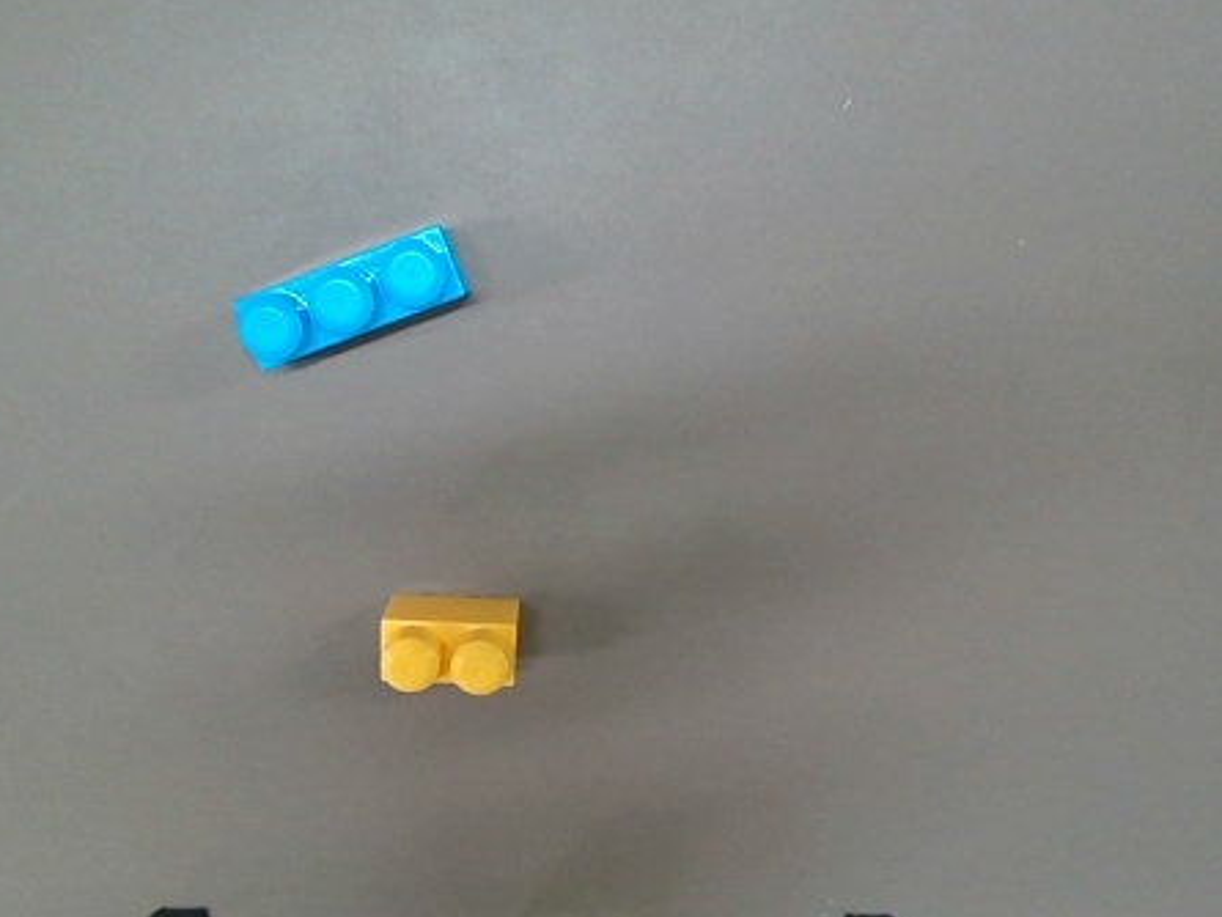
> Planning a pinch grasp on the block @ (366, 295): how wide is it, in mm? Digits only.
32
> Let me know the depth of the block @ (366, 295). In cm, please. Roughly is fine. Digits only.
44
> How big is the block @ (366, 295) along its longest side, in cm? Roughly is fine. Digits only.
9
